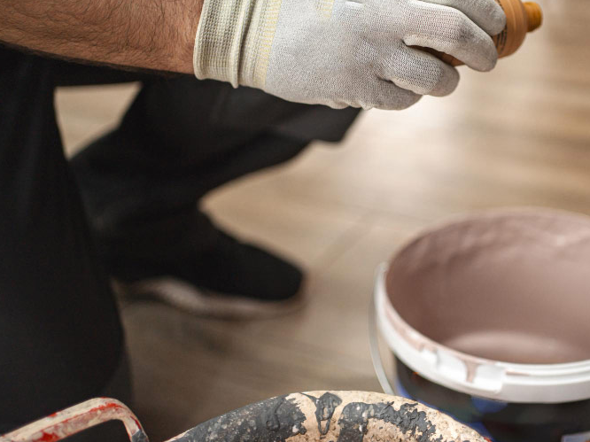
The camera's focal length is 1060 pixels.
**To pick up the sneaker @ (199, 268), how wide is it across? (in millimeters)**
About 88 millimeters

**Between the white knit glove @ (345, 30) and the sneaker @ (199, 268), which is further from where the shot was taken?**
The sneaker

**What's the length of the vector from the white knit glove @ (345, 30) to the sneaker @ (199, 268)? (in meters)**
About 0.403 meters

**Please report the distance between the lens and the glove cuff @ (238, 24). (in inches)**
About 27.0 inches

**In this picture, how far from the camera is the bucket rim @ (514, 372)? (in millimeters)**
About 700 millimeters

